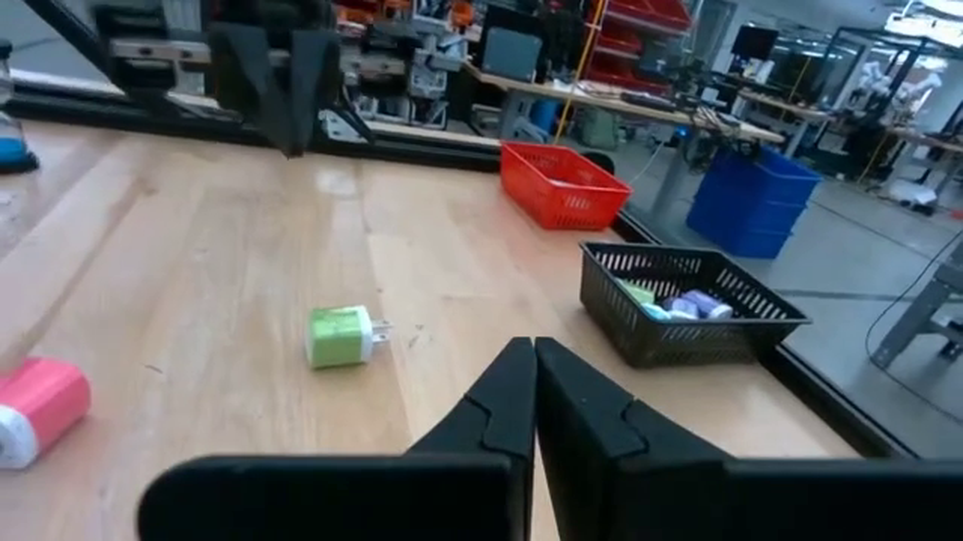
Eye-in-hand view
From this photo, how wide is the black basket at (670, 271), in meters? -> 0.166 meters
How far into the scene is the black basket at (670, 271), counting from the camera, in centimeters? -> 44.0 centimeters
